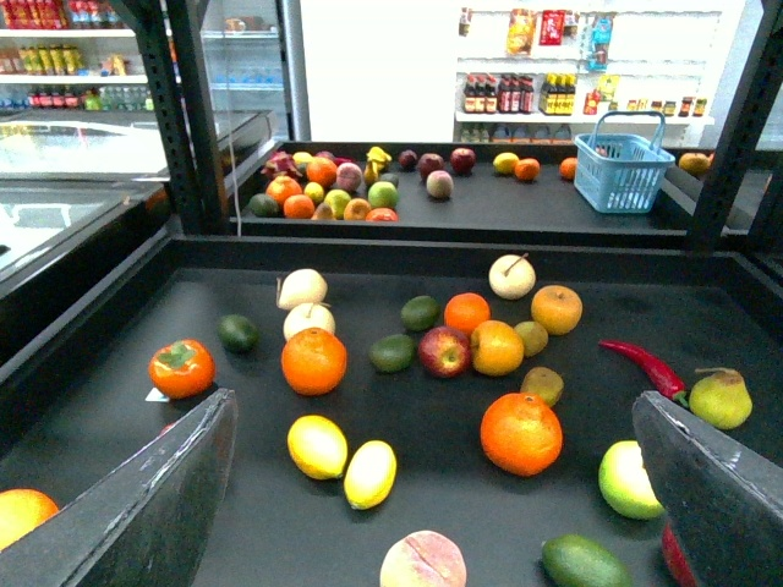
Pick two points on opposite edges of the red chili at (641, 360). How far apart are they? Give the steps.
Physical size ≈ 14.3 cm
Edge pixels: (615, 340), (684, 394)
Size in pixels = √((684 − 615)² + (394 − 340)²) = 88 px
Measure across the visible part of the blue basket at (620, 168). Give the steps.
Physical size ≈ 29.9 cm
Edge pixels: (578, 162), (673, 162)
Size in pixels = 673 − 578 = 95 px
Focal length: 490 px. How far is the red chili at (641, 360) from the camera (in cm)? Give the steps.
Depth = focal length × physical size ÷ size in pixels = 490 × 14.3 ÷ 88 = 79.6 cm
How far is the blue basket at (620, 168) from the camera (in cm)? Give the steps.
Depth = focal length × physical size ÷ size in pixels = 490 × 29.9 ÷ 95 = 154.2 cm
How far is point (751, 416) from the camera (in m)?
0.71
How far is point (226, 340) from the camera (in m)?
0.82
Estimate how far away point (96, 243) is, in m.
0.97
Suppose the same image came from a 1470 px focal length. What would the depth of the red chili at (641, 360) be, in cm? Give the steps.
Depth = focal length × physical size ÷ size in pixels = 1470 × 14.3 ÷ 88 = 238.9 cm
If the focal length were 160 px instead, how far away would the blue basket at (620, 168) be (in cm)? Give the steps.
Depth = focal length × physical size ÷ size in pixels = 160 × 29.9 ÷ 95 = 50.4 cm
